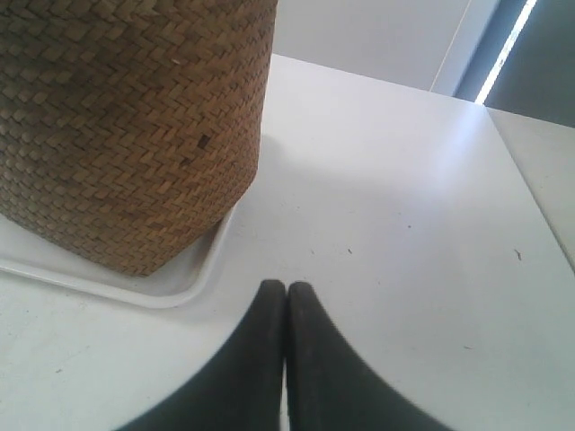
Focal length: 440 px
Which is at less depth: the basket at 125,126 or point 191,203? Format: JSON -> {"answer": "basket at 125,126"}
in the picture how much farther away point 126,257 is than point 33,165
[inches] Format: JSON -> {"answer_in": 1.8}
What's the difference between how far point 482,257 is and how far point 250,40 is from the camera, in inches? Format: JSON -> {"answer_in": 5.9}
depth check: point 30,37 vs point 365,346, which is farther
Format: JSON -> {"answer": "point 365,346"}
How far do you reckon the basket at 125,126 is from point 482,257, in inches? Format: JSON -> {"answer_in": 12.8}
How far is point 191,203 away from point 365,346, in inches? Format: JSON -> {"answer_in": 5.9}
